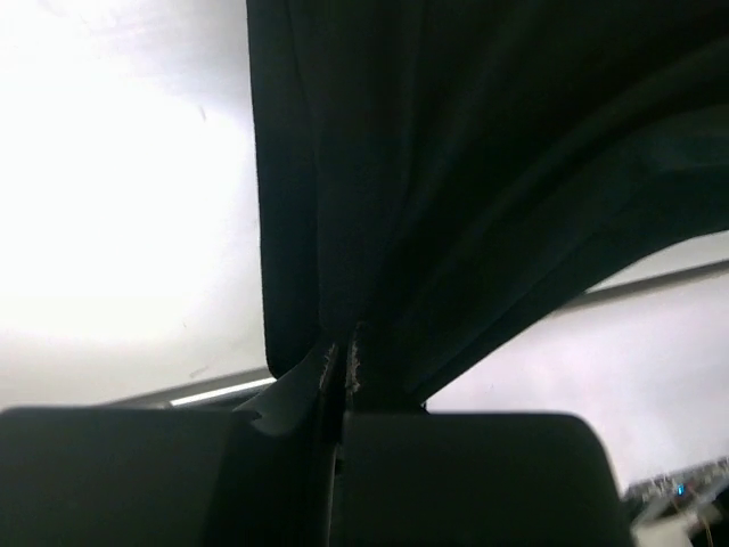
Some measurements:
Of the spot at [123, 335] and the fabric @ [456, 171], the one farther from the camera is the spot at [123, 335].
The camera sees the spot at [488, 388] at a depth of 41.6 centimeters.
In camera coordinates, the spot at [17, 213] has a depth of 22.2 centimeters.
